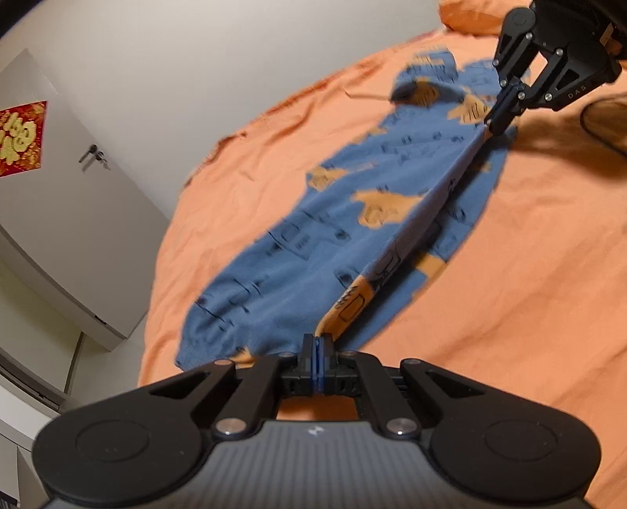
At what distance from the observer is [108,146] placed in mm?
1352

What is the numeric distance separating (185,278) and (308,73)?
66.98 inches

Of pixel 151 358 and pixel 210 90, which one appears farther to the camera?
pixel 210 90

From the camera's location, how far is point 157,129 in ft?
4.696

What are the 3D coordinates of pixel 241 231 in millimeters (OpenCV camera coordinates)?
(-95, -49, 351)

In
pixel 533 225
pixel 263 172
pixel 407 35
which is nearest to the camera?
pixel 533 225

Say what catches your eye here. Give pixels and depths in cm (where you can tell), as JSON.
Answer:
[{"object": "orange bedsheet", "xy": [528, 274], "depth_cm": 13.5}, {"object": "red paper decoration", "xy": [21, 137]}, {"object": "orange pillow", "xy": [474, 15]}, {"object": "white cupboard door", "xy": [70, 204]}]

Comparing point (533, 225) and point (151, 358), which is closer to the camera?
point (533, 225)

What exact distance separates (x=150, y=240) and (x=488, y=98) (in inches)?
76.61

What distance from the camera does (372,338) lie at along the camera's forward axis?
170 millimetres

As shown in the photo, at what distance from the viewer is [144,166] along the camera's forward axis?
153.2 cm

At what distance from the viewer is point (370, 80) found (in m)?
0.538

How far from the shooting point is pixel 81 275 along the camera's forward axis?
142.0 centimetres

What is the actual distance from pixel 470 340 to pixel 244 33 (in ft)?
6.203

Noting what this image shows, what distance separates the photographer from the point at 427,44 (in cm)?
60.1

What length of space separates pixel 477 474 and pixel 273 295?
21.2cm

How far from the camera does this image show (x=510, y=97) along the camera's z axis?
0.502ft

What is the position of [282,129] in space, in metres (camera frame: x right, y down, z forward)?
(-0.072, -0.293, 0.543)
